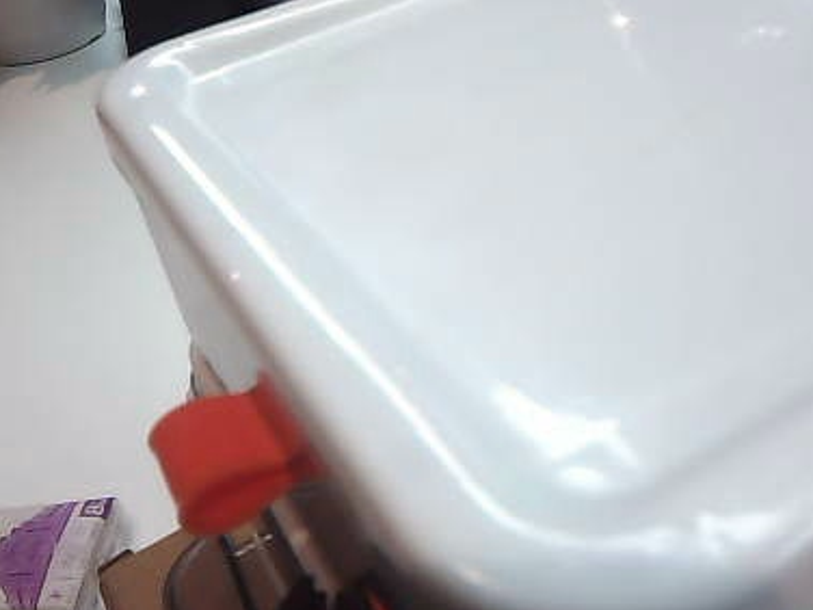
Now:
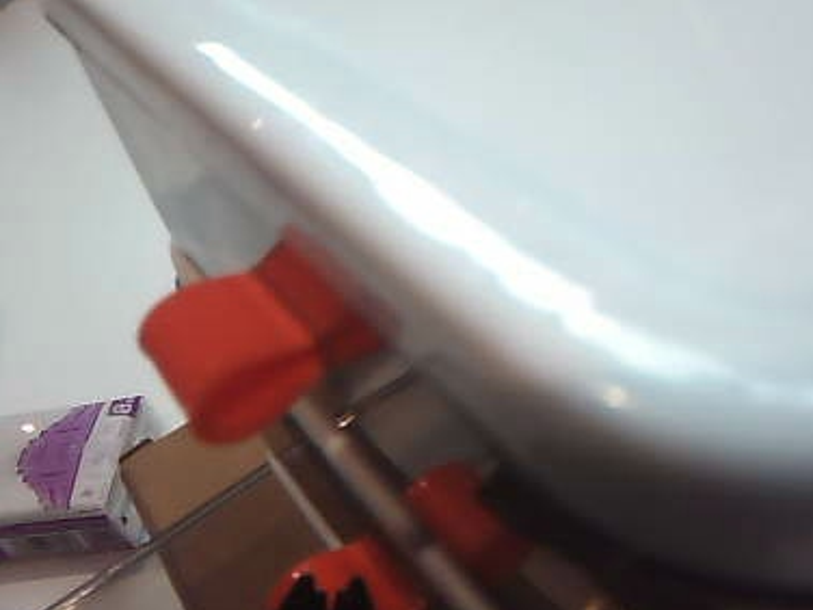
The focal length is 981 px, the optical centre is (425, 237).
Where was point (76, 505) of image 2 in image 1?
[44, 607]
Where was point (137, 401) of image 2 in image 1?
[110, 502]
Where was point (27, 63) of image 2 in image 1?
[14, 147]
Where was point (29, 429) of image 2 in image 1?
out of view
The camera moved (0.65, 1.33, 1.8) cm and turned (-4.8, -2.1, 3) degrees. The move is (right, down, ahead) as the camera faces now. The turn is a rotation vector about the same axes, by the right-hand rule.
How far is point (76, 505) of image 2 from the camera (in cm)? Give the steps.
Match in image 1: (44, 607)
Lens distortion: small
Without the rotation = (44, 607) rotated by (4.8, 2.1, -3) degrees = (112, 529)
Disparity in x = 112 − 76 = 36 px
Pixels from centre = 112 − 425 = -313 px
Depth = (focal length × move right − pixels from centre × move ahead) ÷ disparity = (981 × 0.65 − (-313) × 1.8) ÷ 36 = (637.65 − (-563.4)) ÷ 36 = 1201.05 ÷ 36 = 33.4 cm
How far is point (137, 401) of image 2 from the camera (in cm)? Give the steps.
Match in image 1: (110, 502)
Lens distortion: small
Without the rotation = (110, 502) rotated by (4.8, 2.1, -3) degrees = (167, 428)
Disparity in x = 167 − 137 = 30 px
Pixels from centre = 167 − 425 = -258 px
Depth = (focal length × move right − pixels from centre × move ahead) ÷ disparity = (981 × 0.65 − (-258) × 1.8) ÷ 30 = (637.65 − (-464.4)) ÷ 30 = 1102.05 ÷ 30 = 36.7 cm
